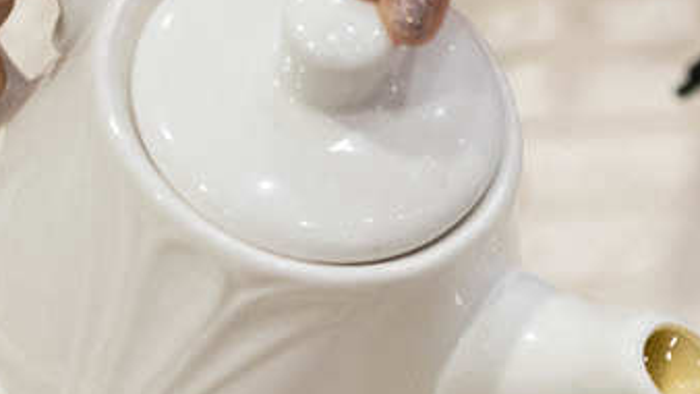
Question: Guess how far the teapot lid is from the lens.
A: 457 millimeters B: 247 millimeters
Answer: A

Question: At what distance from the camera does the teapot's ribbed body appear?
A: 461 millimeters B: 863 millimeters
Answer: A

Question: Say the depth of the surface at (x=326, y=189).
A: 454 millimeters B: 207 millimeters C: 95 millimeters D: 43 millimeters
Answer: A

Question: Distance of the surface at (x=585, y=334) from camera < 300 millimeters?
A: No B: Yes
Answer: A

Question: Does the surface at (x=106, y=378) fall at a range of less than 790 millimeters from the camera?
A: No B: Yes
Answer: B

